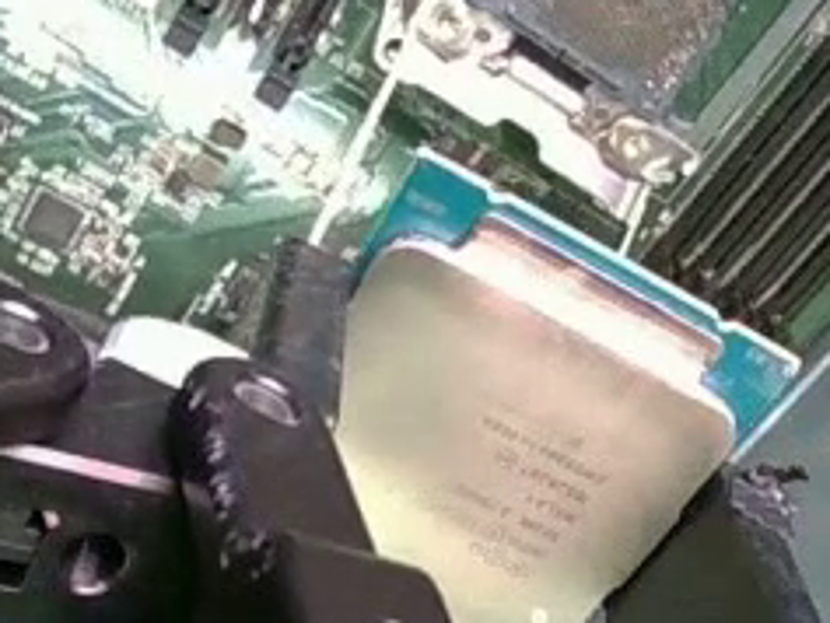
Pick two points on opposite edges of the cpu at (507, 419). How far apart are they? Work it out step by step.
True size ≈ 4.3 cm
Opposite edges: (345, 311), (668, 527)
Size in pixels = √((668 - 345)² + (527 - 311)²) = 389 px
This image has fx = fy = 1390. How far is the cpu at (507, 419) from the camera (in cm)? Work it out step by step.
Depth = focal length × true size / size in pixels = 1390 × 4.3 / 389 = 15.4 cm
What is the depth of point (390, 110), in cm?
29.5
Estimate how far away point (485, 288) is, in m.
0.135
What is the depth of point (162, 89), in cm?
29.3
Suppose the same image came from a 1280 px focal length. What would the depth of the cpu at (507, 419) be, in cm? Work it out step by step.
Depth = focal length × true size / size in pixels = 1280 × 4.3 / 389 = 14.1 cm
